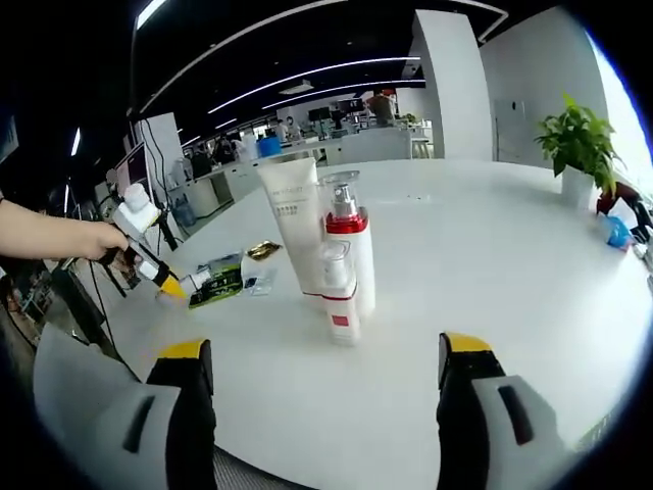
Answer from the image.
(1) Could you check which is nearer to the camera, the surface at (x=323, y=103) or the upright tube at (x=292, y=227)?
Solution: From the camera's viewpoint, the closer of the surface at (x=323, y=103) and the upright tube at (x=292, y=227) is the upright tube at (x=292, y=227).
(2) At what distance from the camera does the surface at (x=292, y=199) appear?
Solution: The depth at the surface at (x=292, y=199) is 20.1 cm.
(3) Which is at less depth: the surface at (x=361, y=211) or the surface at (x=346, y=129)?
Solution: When the surface at (x=361, y=211) and the surface at (x=346, y=129) are compared by distance to the camera, the closer is the surface at (x=361, y=211).
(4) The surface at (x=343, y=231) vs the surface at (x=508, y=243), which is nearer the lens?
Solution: For the surface at (x=343, y=231) versus the surface at (x=508, y=243), closer to the camera is the surface at (x=343, y=231).
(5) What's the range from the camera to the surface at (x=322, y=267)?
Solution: In this image, the depth of the surface at (x=322, y=267) is roughly 17.3 cm.
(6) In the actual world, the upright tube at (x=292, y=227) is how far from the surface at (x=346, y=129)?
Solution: From the upright tube at (x=292, y=227) to the surface at (x=346, y=129) it is 422.3 cm.
